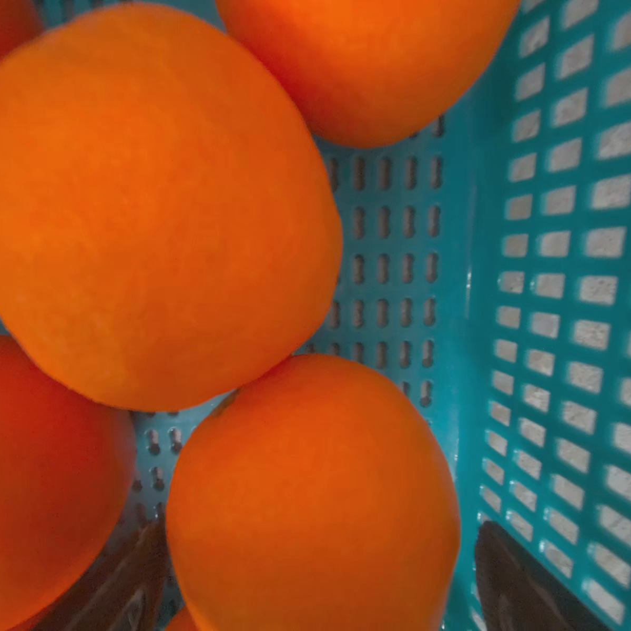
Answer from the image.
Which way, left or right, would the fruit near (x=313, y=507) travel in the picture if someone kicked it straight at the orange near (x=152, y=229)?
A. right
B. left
B. left

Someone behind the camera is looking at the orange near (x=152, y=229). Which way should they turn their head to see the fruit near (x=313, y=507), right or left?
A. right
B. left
A. right

